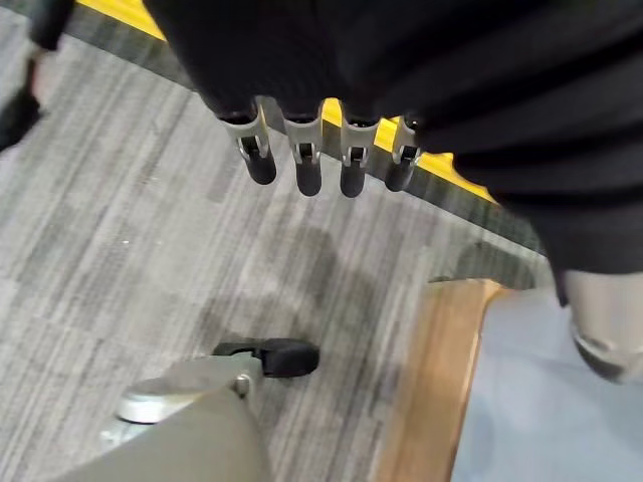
In the real scene, the surface at column 75, row 252 and the surface at column 327, row 56 are separated by 62.3 cm, point to point.
Of the surface at column 327, row 56 and the surface at column 75, row 252, the one farther from the camera is the surface at column 75, row 252.
As for the surface at column 293, row 466 and the surface at column 193, row 75, the farther away is the surface at column 293, row 466.
The surface at column 243, row 182 appears at a camera distance of 59.7 cm.
The camera sees the surface at column 293, row 413 at a depth of 56.6 cm.
In this image, the depth of the surface at column 102, row 240 is roughly 53.5 cm.
A string stretched from the surface at column 193, row 75 to the surface at column 293, row 413 would measure 58.6 cm.
The estimated distance from the surface at column 102, row 240 to the surface at column 243, row 182 is 25.8 cm.
